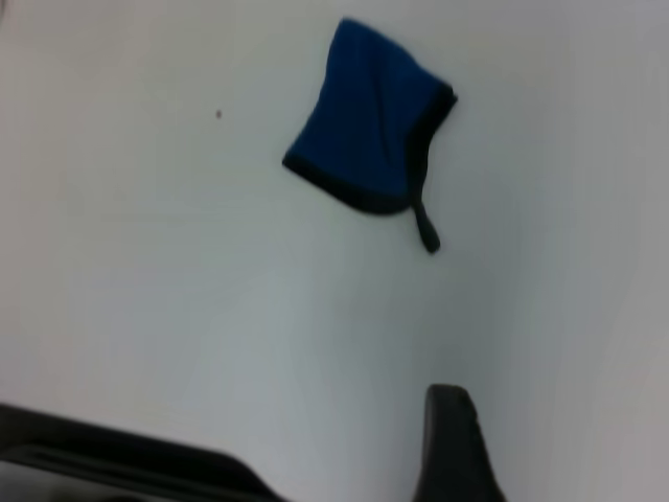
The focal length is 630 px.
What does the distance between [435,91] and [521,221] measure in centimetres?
11.3

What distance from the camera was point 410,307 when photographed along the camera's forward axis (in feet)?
1.507

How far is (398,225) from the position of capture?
462 millimetres

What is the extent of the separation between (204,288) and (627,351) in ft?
1.011

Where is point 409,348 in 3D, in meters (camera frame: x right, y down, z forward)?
(0.058, 0.067, 0.458)

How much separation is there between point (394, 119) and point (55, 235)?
0.255 meters

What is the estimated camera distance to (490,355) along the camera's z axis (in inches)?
18.10

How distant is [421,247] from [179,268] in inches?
6.90

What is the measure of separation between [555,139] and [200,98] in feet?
0.852

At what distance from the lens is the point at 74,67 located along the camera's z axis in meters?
0.460

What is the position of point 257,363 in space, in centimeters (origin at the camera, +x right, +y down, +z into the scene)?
(-5.1, 7.7, 45.5)

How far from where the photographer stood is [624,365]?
1.516ft

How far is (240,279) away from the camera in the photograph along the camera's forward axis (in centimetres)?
45.7

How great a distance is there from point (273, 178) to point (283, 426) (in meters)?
0.178

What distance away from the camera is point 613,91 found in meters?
0.470

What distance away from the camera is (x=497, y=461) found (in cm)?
45.6

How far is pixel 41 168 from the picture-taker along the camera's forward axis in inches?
17.97

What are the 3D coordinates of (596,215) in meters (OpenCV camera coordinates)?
(0.194, -0.029, 0.466)
